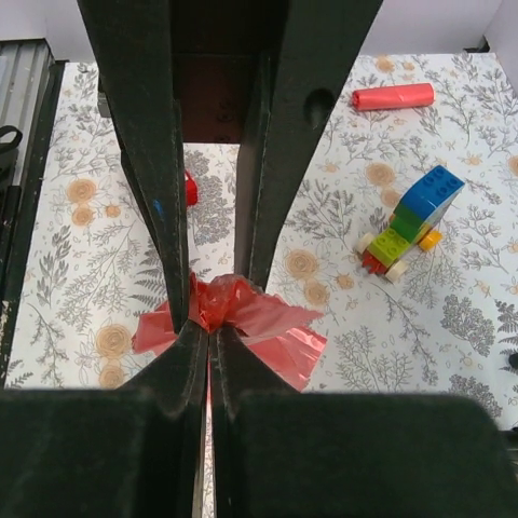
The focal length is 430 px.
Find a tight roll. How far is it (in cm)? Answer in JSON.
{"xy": [406, 96], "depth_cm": 61.7}
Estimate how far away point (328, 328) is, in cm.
47.8
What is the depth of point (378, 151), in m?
0.594
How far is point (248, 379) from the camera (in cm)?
8.6
